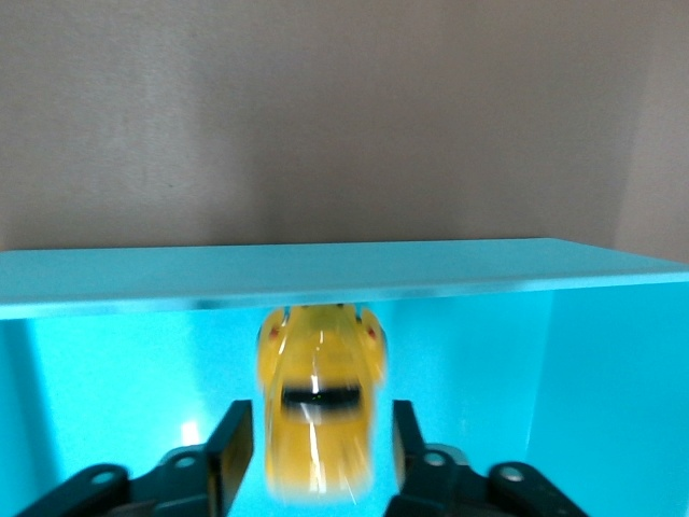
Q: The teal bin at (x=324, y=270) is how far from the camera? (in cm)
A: 14.3 cm
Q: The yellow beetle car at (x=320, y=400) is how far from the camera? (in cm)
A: 14.6 cm
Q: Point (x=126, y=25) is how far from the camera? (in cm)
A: 17.8 cm
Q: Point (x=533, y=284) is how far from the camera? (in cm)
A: 13.1 cm
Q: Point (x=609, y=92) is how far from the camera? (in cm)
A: 23.4 cm
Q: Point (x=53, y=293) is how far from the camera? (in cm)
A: 11.2 cm
